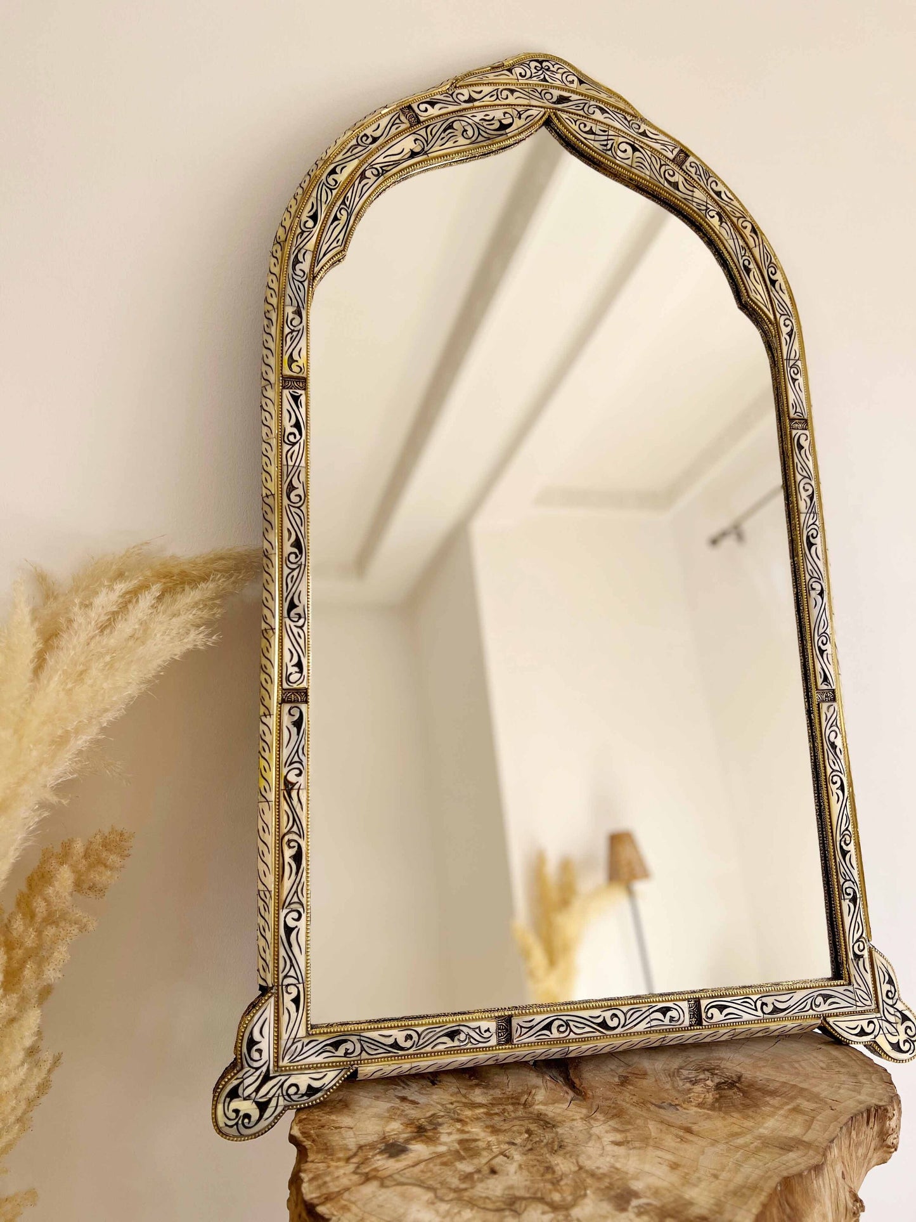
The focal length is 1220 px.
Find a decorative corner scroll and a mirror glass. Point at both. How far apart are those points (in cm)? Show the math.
Decorative corner scroll: pixel (260, 1084), depth ~ 83.6 cm
Mirror glass: pixel (548, 609), depth ~ 102.6 cm
Offset across the image ~ 39.0 cm
Depth offset = 102.6 - 83.6 = 19.0 cm
Distance = sqrt(offset across the image**2 + depth offset**2) = sqrt(39.0**2 + 19.0**2) = 43.4 cm
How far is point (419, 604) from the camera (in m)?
0.99
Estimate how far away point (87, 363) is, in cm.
102.3
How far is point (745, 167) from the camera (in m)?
1.28
